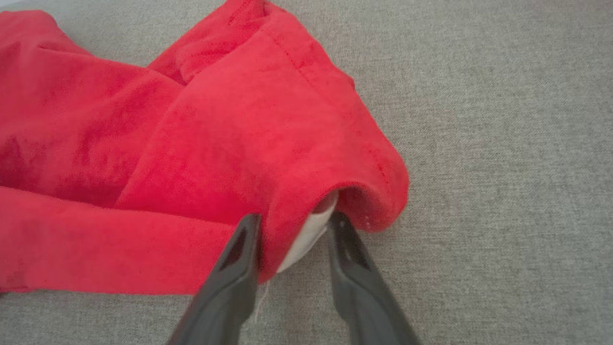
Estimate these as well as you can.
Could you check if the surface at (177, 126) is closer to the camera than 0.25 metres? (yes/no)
Yes.
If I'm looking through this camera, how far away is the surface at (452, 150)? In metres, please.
About 0.155 metres.
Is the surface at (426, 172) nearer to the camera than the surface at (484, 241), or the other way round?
The surface at (484, 241).
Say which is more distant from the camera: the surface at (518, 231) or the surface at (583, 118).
The surface at (583, 118).
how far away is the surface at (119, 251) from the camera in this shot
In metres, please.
About 0.135 metres.
